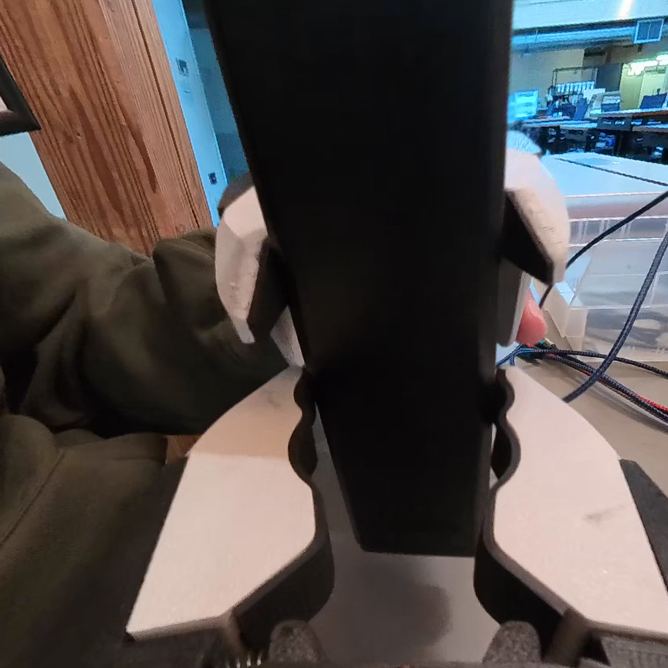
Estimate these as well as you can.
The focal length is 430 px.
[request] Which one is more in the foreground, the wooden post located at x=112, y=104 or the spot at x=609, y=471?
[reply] The spot at x=609, y=471.
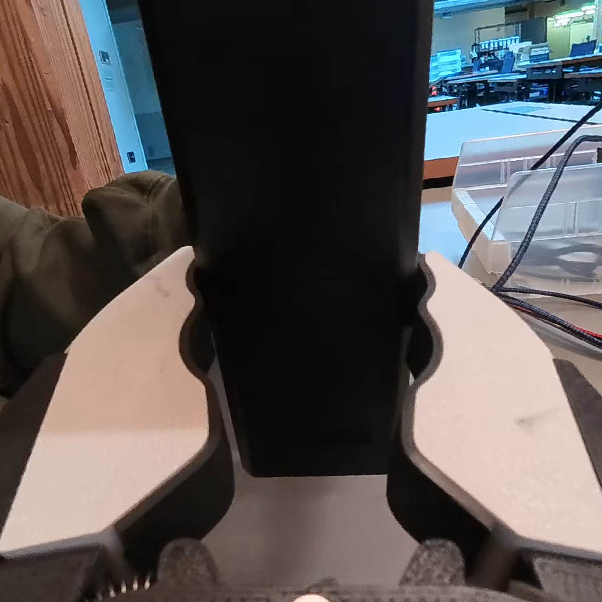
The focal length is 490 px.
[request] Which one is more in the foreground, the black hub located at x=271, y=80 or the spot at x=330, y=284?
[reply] The black hub located at x=271, y=80.
